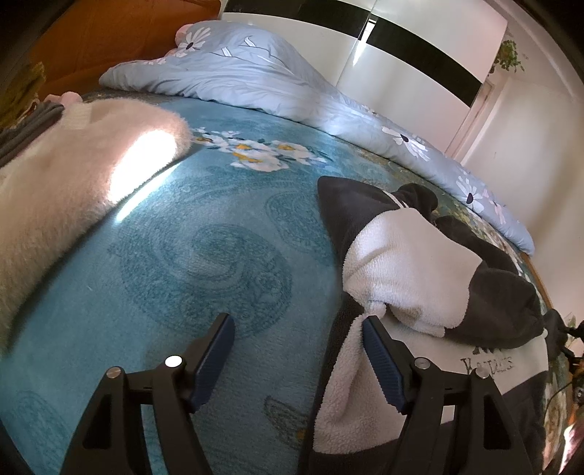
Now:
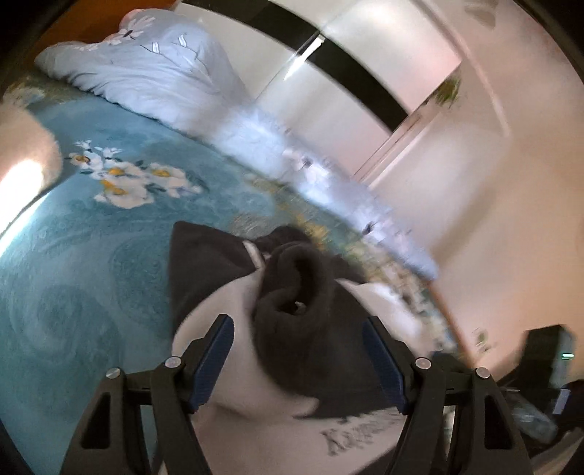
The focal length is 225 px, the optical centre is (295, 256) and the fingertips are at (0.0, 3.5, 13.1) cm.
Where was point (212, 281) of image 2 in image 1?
[371, 212]
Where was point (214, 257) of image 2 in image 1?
[363, 198]
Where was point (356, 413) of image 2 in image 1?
[485, 348]
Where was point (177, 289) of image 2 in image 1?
[340, 222]
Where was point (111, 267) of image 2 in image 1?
[268, 211]
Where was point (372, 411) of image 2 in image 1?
[495, 350]
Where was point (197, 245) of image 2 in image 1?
[345, 191]
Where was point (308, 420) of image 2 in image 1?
[450, 340]
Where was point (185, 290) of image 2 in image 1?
[348, 221]
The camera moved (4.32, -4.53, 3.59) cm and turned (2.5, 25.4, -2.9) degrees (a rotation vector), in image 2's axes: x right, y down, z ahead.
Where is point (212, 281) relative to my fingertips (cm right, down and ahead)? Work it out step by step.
Match in image 1: (371, 212)
Lens distortion: too large to triangulate
Depth by eye ≈ 15.9 cm
Right of the camera ≈ -6.2 cm
Down from the camera ≈ 1.9 cm
Offset = (right, down, depth) - fingertips = (-6.2, 1.9, 15.9) - (0.0, 3.5, 13.1) = (-6.2, -1.6, 2.8) cm
Between the fingers? no
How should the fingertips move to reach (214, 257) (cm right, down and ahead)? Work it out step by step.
Match in image 1: (363, 198)
Lens distortion: too large to triangulate
Depth by eye ≈ 18.0 cm
Right of the camera ≈ -6.9 cm
Down from the camera ≈ 0.1 cm
Offset = (right, down, depth) - fingertips = (-6.9, 0.1, 18.0) - (0.0, 3.5, 13.1) = (-6.9, -3.4, 4.9) cm
Between the fingers? no
